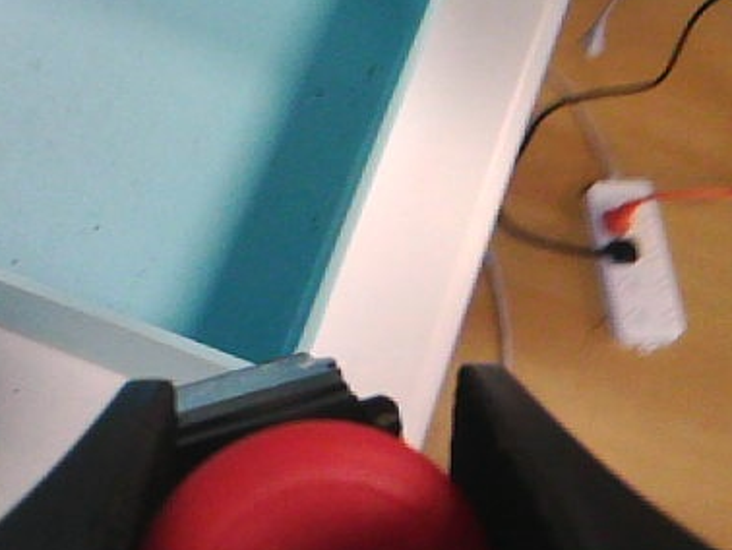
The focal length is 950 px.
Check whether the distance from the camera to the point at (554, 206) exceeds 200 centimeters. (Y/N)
N

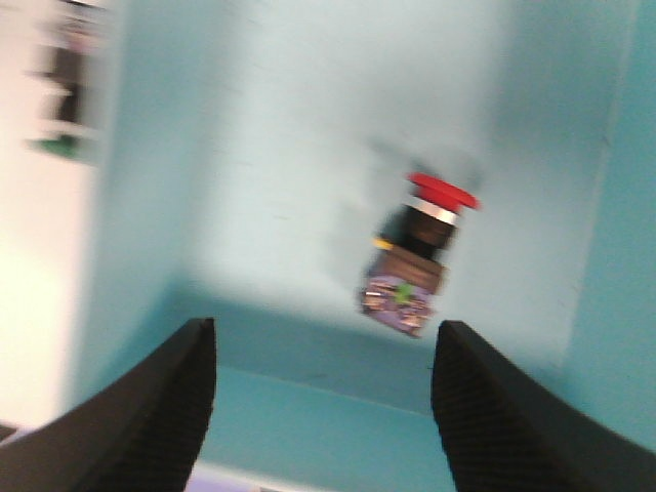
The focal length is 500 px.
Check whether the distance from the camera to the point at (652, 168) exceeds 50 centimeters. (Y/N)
N

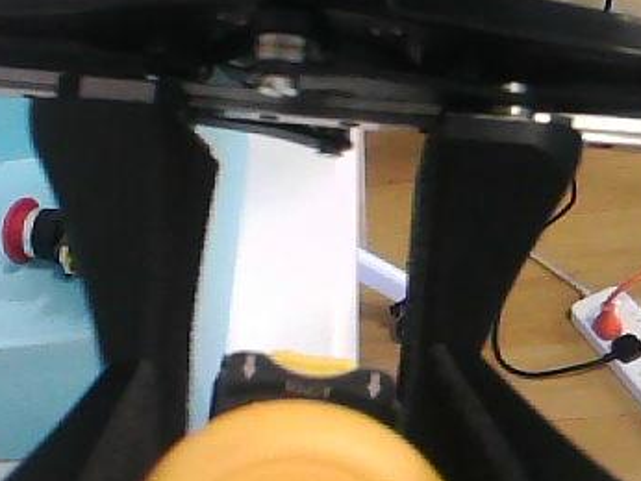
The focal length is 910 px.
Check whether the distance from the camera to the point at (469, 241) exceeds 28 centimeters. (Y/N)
N

